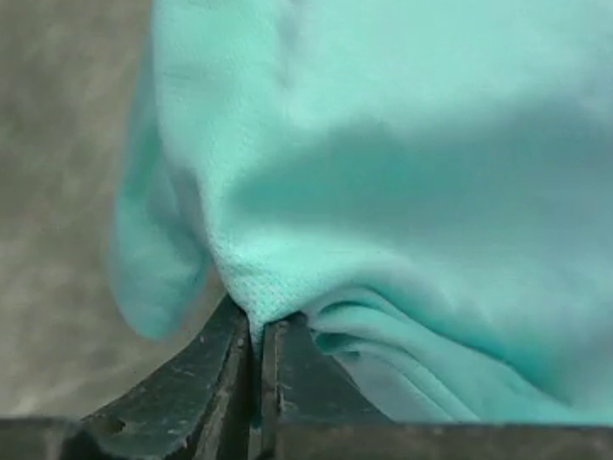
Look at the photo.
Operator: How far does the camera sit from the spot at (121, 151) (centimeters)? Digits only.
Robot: 50.0
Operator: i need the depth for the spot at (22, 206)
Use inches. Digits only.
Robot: 18.4
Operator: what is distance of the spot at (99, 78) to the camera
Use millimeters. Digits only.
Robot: 518
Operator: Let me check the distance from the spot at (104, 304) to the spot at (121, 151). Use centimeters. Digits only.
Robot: 11.9
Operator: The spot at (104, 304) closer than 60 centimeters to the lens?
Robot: Yes
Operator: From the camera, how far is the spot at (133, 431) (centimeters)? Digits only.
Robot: 7.2
